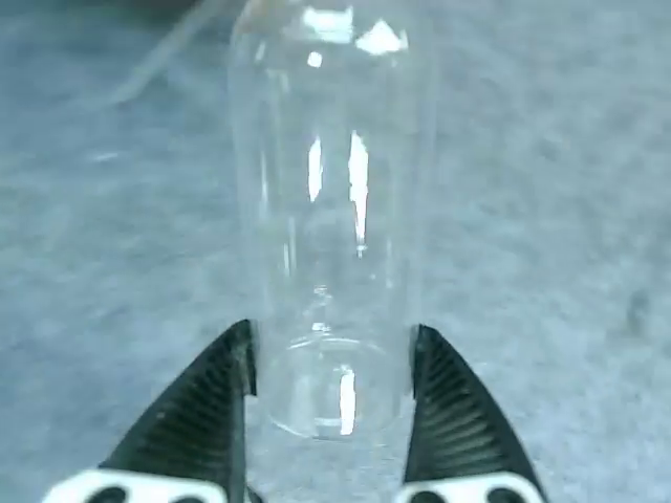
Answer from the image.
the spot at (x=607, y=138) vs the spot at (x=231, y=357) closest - the spot at (x=231, y=357)
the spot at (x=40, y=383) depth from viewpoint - 8.1 in
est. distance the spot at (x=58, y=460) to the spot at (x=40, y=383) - 1.5 in
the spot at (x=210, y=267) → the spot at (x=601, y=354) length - 7.3 in
